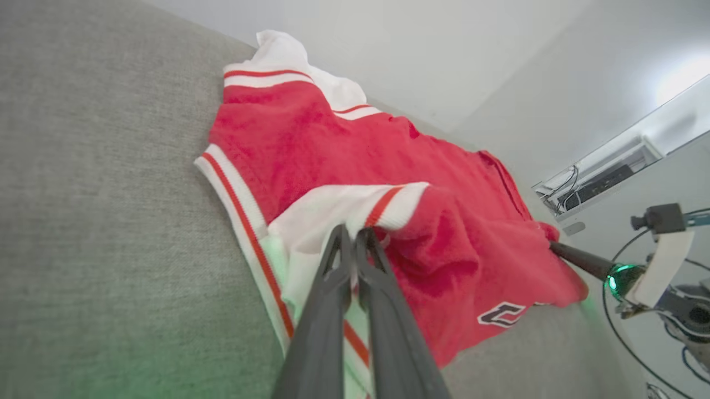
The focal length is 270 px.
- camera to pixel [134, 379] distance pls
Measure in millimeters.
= 88
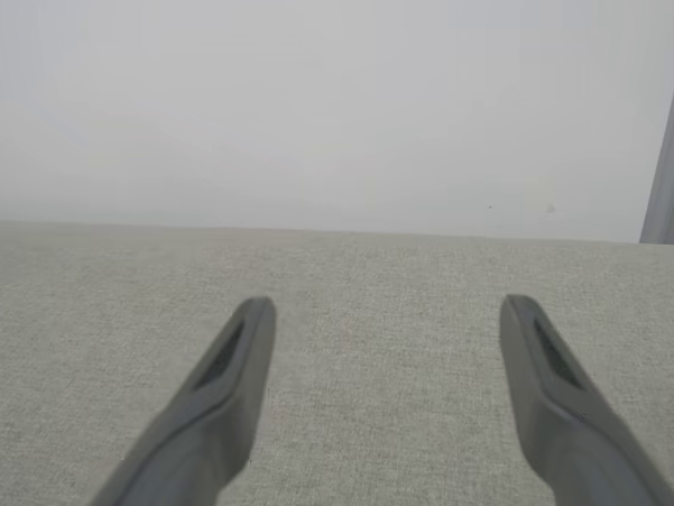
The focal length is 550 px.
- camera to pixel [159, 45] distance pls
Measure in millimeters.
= 575
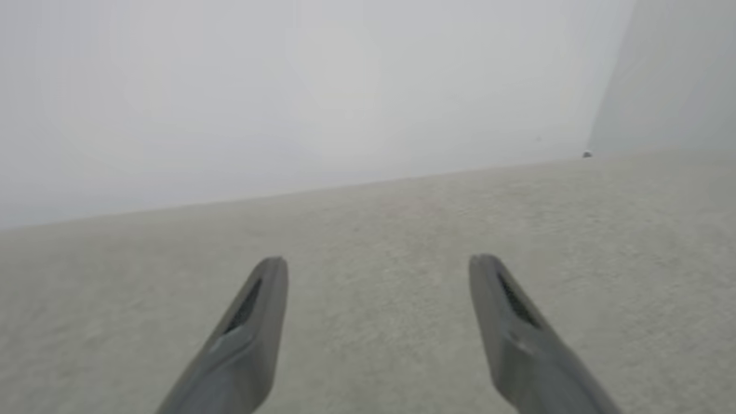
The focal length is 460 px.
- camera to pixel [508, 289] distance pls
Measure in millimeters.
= 91
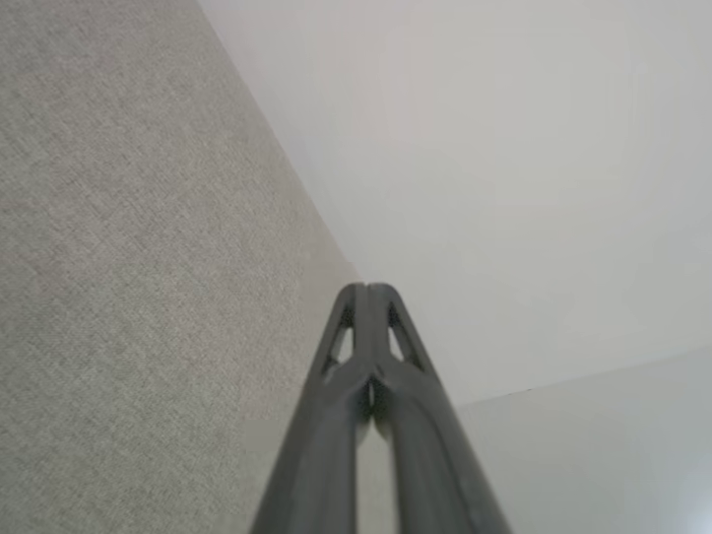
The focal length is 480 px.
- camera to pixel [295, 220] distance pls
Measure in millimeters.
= 384
